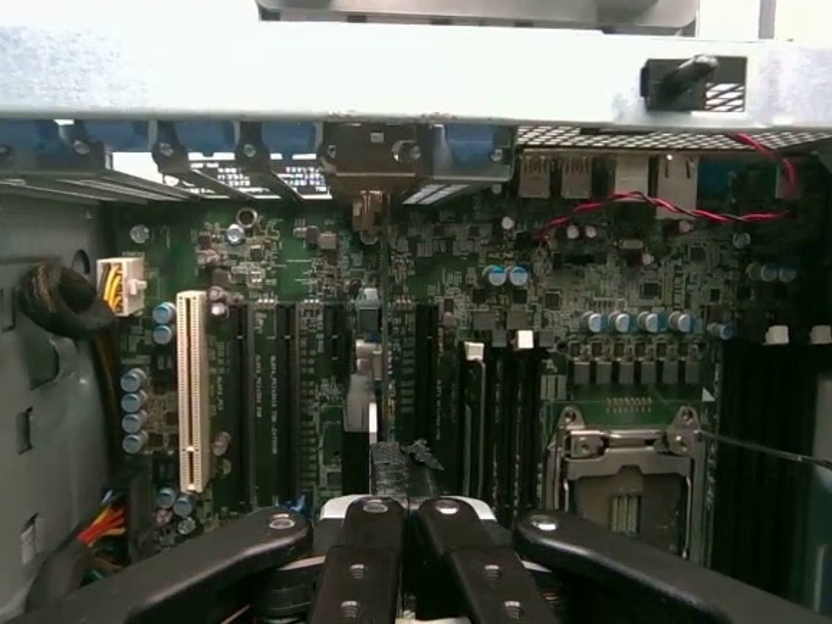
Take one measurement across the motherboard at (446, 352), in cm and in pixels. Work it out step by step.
Actual size ≈ 27.3 cm
Edge pixels: (123, 346), (722, 358)
Size in pixels = √((722 − 123)² + (358 − 346)²) = 599 px
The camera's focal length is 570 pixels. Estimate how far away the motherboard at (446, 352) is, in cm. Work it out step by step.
Depth = focal length × actual size / size in pixels = 570 × 27.3 / 599 = 26.0 cm
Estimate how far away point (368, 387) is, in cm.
19.4
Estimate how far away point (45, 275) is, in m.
0.19
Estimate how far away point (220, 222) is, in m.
0.25
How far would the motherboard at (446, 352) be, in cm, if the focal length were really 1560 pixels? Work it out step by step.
Depth = focal length × actual size / size in pixels = 1560 × 27.3 / 599 = 71.1 cm
